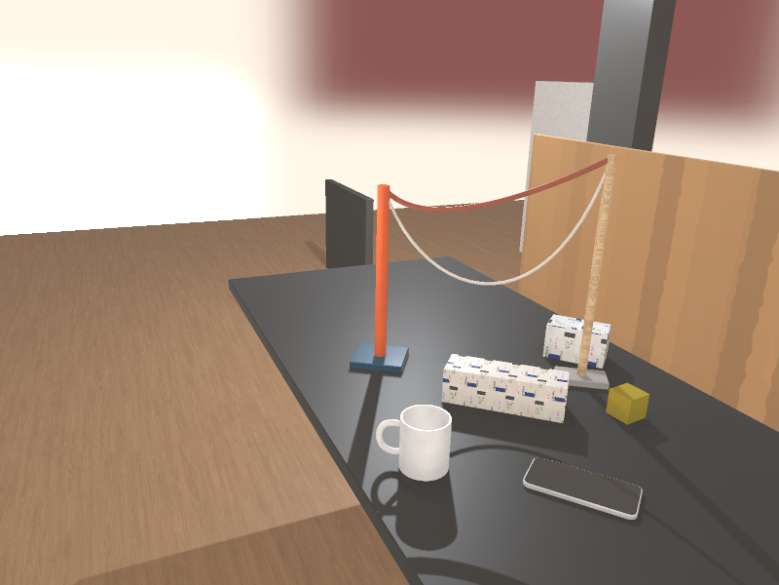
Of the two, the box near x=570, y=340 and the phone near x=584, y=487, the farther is the box.
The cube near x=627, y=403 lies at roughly 107 centimeters from the camera.
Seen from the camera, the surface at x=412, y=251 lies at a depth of 451 centimeters.
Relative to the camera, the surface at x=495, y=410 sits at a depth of 111 centimeters.
